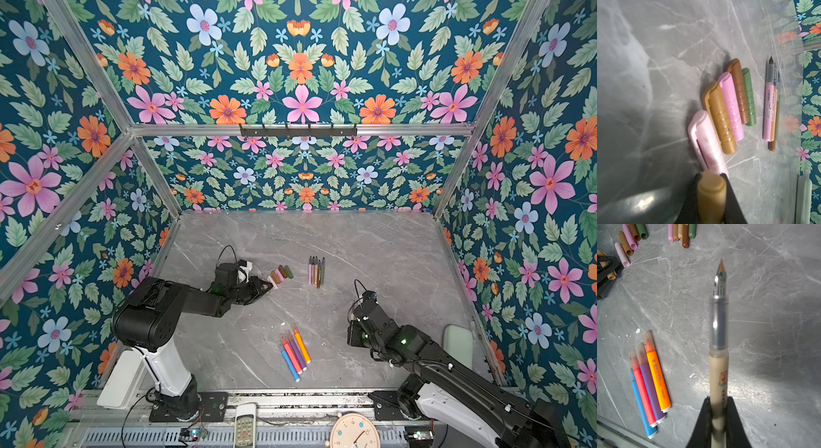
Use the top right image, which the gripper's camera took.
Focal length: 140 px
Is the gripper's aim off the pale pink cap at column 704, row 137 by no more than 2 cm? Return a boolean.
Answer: false
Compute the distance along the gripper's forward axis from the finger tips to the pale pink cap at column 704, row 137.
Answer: 0.9 cm
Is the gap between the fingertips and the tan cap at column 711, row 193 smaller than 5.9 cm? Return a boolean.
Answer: true
